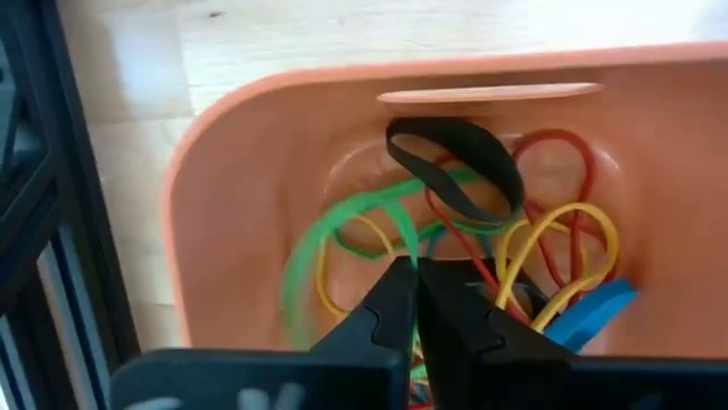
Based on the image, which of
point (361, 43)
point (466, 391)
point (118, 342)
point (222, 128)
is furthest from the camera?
point (118, 342)

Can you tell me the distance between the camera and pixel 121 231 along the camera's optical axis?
7.39 inches

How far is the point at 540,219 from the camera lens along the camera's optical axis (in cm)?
13.0

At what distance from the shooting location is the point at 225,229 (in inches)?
4.22

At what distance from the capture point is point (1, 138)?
0.149 m

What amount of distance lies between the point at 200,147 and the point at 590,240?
139 mm

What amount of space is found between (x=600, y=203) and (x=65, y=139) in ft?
0.759

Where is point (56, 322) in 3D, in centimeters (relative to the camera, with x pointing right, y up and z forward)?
(-17.9, -6.6, 20.9)

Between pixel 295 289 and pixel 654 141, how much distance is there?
0.450 ft

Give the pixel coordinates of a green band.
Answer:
[330, 232]

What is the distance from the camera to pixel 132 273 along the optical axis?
19.3cm

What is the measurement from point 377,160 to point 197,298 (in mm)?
84

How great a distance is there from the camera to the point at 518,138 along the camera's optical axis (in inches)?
5.48

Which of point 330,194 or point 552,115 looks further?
point 330,194

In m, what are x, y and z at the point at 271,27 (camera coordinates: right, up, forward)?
(-0.039, 0.074, 0.149)

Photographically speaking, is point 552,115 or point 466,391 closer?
point 466,391

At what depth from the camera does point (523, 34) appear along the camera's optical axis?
0.133 meters

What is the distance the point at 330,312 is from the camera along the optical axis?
16.4 centimetres
